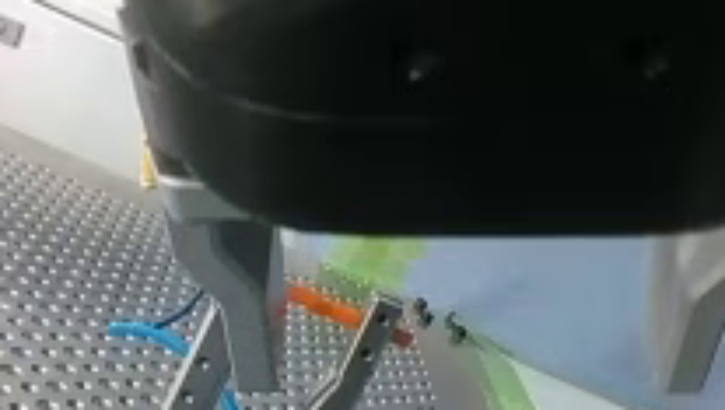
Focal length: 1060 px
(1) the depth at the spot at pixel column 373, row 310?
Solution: 0.185 m
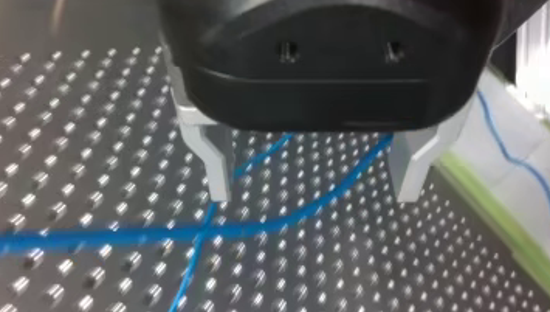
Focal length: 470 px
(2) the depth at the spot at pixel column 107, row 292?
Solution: 0.220 m
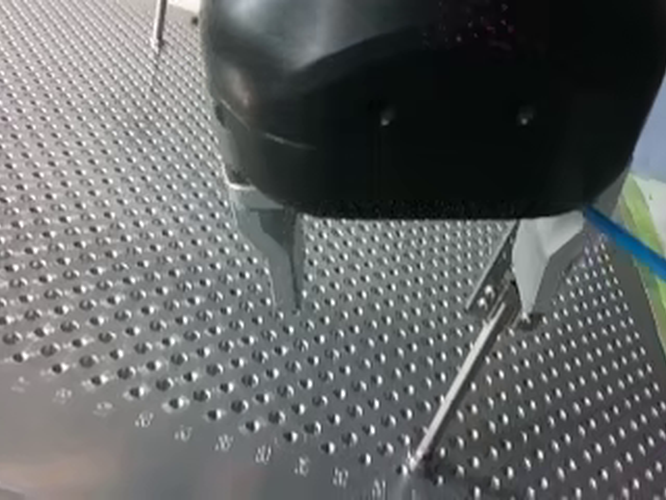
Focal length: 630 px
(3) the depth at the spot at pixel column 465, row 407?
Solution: 0.372 m
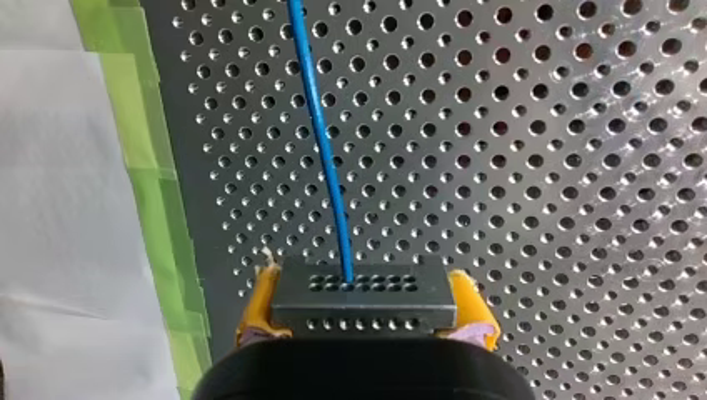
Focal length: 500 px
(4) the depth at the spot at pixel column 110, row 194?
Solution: 0.385 m
